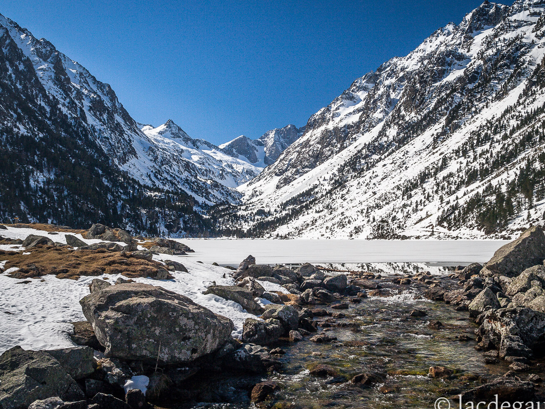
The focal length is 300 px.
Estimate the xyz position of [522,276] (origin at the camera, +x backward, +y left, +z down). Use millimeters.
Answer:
(-23161, -19450, 5644)

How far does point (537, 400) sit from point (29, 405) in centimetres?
1617

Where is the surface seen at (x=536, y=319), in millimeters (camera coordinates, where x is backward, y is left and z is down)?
(-14658, -13058, 5706)

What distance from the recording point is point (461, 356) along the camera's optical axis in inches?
553

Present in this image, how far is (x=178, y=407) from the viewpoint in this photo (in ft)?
34.2

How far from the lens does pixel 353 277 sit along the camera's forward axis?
39.6 m

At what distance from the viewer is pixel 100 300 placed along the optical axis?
13.0 metres

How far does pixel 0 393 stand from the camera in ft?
28.9

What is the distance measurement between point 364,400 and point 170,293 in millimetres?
10465

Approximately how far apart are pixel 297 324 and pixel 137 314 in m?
10.6

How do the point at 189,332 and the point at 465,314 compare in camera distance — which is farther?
the point at 465,314

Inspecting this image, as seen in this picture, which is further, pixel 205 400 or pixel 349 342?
pixel 349 342

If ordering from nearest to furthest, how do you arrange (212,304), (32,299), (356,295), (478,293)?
(32,299)
(212,304)
(478,293)
(356,295)

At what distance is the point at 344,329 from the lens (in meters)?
19.4

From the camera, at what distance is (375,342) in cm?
1660

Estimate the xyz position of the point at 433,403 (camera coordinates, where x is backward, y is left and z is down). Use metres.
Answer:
(-10.27, -5.58, 6.92)

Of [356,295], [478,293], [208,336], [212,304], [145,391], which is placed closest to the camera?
[145,391]

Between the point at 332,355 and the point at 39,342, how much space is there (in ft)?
41.5

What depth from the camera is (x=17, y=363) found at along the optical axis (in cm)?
977

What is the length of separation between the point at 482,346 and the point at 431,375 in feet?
14.8

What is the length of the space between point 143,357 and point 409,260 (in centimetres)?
5364

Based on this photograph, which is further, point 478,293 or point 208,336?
point 478,293

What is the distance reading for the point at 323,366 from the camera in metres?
13.3
